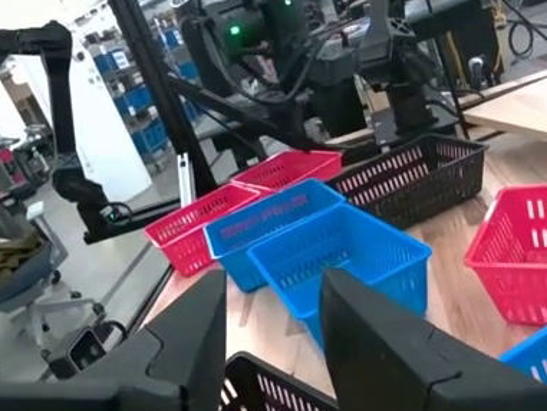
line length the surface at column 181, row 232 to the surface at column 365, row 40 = 403 mm
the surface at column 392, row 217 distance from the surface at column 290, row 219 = 145 mm
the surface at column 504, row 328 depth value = 367 mm
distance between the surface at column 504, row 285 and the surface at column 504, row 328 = 46 mm
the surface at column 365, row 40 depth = 697 mm
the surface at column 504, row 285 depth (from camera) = 342 mm
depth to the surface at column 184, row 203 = 838 mm
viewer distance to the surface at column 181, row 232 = 744 mm
